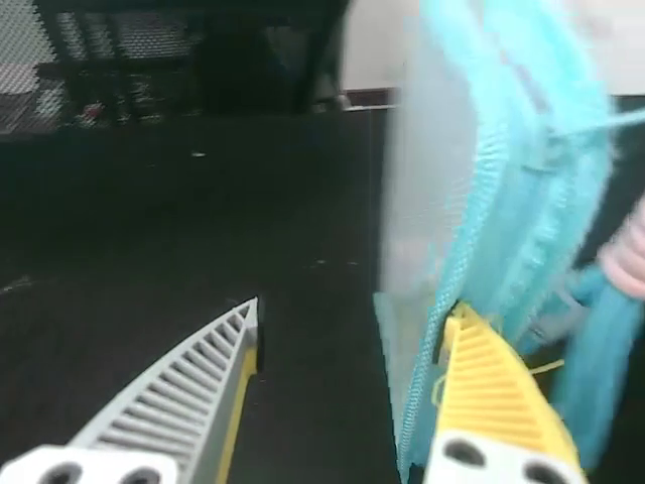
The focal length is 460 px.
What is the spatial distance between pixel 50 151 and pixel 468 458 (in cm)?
49.4

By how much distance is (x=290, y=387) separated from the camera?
11.08 inches

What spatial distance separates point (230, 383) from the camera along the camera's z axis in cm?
10.1

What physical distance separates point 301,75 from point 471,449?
441 millimetres

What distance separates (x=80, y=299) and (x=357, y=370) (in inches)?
8.15

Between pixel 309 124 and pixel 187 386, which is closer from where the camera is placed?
pixel 187 386

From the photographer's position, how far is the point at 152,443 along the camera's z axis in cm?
8.0

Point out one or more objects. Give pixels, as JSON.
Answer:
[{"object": "pouch", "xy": [504, 192]}]

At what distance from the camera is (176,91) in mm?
444

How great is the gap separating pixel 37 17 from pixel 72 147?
0.439 ft

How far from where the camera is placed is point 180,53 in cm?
41.7

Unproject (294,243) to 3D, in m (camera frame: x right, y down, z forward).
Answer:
(-0.014, 0.006, 0.375)

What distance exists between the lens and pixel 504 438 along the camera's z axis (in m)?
0.09

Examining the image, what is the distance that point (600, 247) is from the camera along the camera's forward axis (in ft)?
1.21

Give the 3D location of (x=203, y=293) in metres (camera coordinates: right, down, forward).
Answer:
(-0.080, 0.043, 0.338)

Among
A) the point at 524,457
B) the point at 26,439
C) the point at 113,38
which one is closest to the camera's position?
the point at 524,457

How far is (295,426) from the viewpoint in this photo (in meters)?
0.26

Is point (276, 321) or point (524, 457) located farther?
point (276, 321)
